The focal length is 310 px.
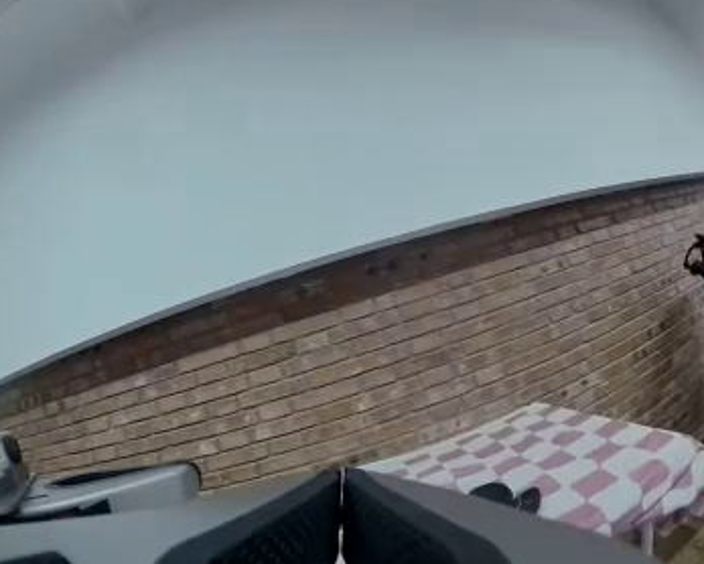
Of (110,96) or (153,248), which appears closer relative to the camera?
(153,248)

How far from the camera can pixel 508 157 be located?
100.3cm

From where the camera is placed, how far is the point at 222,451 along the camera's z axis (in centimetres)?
88.2

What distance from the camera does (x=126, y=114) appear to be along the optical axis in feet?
3.26

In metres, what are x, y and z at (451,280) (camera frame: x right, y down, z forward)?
(0.342, -0.007, 1.034)

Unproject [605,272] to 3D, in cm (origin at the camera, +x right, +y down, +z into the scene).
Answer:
(103.8, -6.5, 106.0)

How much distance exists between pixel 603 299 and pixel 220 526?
142.7cm

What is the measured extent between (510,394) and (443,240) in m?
0.59

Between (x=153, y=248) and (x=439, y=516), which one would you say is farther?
(x=153, y=248)

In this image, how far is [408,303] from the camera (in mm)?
1012

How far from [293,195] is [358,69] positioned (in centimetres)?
58.5

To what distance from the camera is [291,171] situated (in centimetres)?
95.8

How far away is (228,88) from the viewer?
102.6 cm

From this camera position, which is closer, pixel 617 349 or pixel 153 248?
pixel 153 248

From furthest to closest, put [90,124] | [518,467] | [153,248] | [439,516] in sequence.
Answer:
[90,124] → [153,248] → [518,467] → [439,516]

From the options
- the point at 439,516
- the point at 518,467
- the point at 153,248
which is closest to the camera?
the point at 439,516

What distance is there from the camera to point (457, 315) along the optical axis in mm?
1006

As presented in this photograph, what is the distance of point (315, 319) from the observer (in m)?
0.99

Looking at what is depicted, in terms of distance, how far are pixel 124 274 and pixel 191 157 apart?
1.479ft

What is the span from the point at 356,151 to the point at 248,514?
104.1 centimetres

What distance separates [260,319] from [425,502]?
97.5 centimetres

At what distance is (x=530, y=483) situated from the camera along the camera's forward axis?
495 mm

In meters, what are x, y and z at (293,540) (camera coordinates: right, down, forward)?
(-0.017, 0.072, 0.067)
